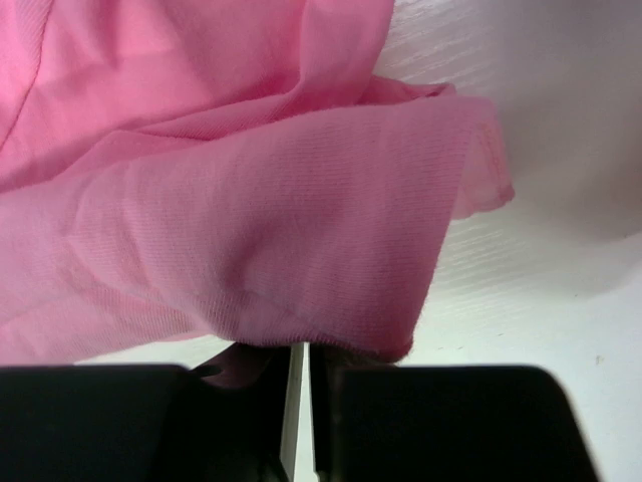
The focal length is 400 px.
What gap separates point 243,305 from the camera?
102 millimetres

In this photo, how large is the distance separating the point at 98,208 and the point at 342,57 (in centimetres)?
7.8

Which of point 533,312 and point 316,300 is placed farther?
point 533,312

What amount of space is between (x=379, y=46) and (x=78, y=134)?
3.95 inches

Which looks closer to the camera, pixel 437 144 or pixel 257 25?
pixel 437 144

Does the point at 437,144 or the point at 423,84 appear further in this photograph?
the point at 423,84

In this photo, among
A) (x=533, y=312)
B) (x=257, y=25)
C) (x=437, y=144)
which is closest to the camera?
(x=437, y=144)

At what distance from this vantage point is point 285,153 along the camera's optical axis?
9.0 centimetres

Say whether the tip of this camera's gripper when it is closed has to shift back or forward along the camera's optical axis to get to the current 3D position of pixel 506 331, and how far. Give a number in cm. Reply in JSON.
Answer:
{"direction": "forward", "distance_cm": 4.6}

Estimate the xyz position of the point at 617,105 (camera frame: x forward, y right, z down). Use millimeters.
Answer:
(139, 105, -49)

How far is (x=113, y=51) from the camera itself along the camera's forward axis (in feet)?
0.373

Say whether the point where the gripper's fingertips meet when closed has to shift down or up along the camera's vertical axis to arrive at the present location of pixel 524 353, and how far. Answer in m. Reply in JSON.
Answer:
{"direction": "down", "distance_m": 0.038}

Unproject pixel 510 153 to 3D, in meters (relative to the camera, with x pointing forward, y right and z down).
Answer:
(0.148, 0.070, -0.034)

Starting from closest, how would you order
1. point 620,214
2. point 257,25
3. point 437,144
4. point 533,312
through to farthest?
point 437,144 → point 257,25 → point 620,214 → point 533,312

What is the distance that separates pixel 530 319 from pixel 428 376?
7.29 inches

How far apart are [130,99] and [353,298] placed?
94 millimetres

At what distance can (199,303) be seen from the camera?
0.341ft

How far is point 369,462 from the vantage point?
0.096 ft

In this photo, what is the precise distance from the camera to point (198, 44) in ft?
0.371

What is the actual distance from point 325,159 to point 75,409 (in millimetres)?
71

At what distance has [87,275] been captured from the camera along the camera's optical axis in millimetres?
118

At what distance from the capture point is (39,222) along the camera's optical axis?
11.0 cm

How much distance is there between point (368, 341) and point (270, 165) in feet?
0.155

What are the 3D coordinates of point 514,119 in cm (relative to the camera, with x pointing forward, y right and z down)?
(14.1, 6.8, -4.4)

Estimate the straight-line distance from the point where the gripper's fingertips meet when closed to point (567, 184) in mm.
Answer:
110

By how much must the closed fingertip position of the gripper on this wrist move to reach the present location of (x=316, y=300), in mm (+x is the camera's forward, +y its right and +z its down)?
(-53, 4, -5)

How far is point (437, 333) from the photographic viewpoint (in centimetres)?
19.5
